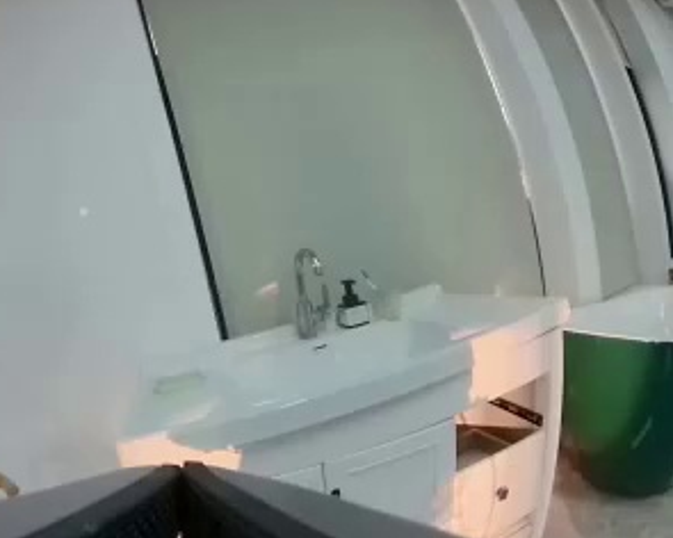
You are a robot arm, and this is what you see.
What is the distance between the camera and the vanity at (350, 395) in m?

~0.598 meters

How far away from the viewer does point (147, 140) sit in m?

~0.919 meters

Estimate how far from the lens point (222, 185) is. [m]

~1.145 meters

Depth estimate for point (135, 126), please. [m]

~0.907 meters

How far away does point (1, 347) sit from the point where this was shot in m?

~0.691 meters

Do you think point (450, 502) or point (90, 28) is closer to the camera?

Point (450, 502)

